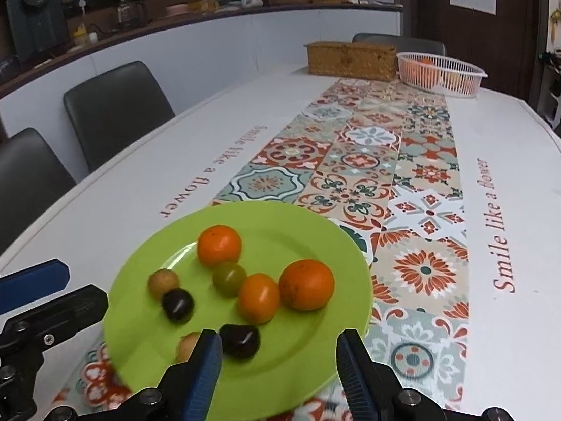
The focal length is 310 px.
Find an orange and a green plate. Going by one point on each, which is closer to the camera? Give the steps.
Orange: pixel (306, 282), depth: about 21.5 cm
Green plate: pixel (295, 362), depth: about 19.5 cm
Depths: 19.5 < 21.5
Closer: green plate
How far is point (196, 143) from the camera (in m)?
0.506
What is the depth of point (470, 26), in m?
1.347
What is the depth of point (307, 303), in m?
0.216
